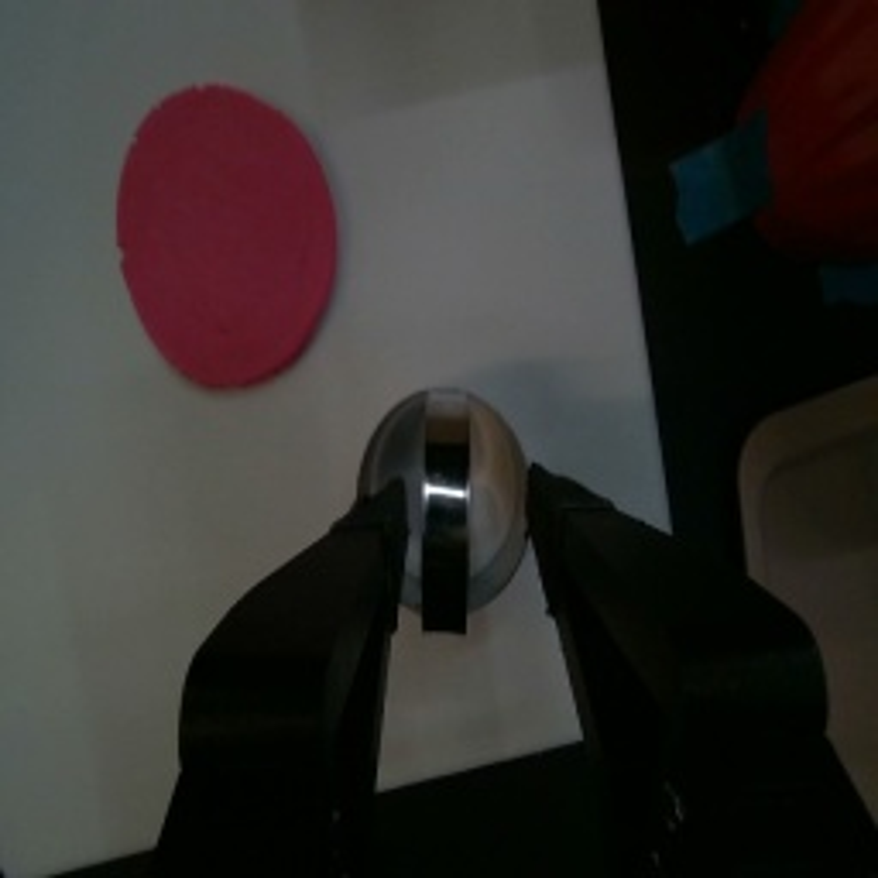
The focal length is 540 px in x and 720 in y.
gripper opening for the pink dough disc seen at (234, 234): 7.9cm
